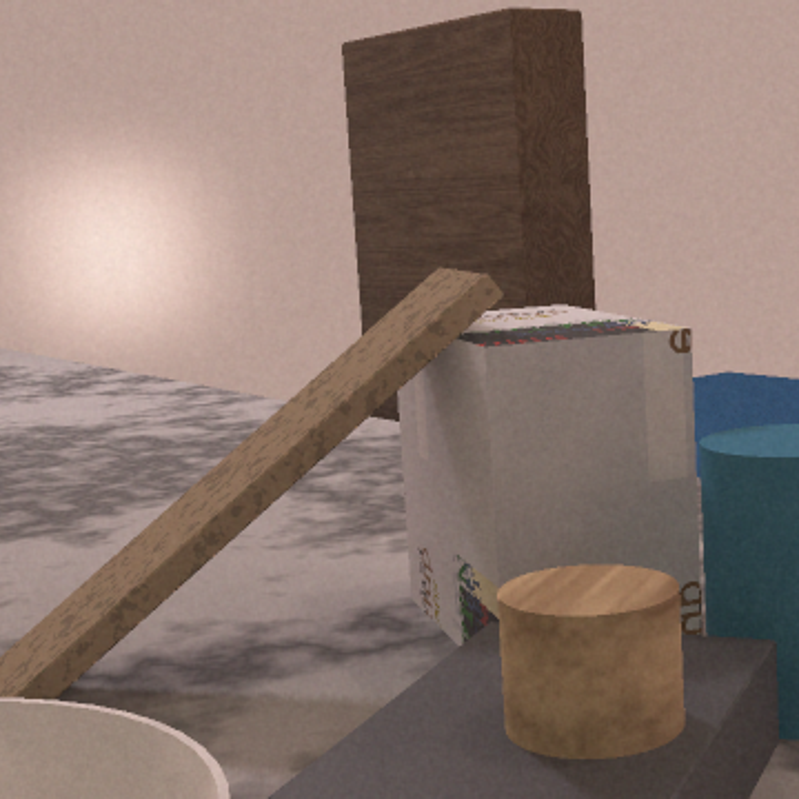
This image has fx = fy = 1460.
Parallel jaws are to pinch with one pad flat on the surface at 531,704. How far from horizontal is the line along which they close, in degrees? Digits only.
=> 0
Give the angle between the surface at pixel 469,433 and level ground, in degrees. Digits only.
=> 90
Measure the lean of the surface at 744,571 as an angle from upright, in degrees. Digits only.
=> 0
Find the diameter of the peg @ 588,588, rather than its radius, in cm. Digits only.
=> 3.1
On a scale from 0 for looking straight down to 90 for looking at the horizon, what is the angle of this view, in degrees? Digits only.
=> 82
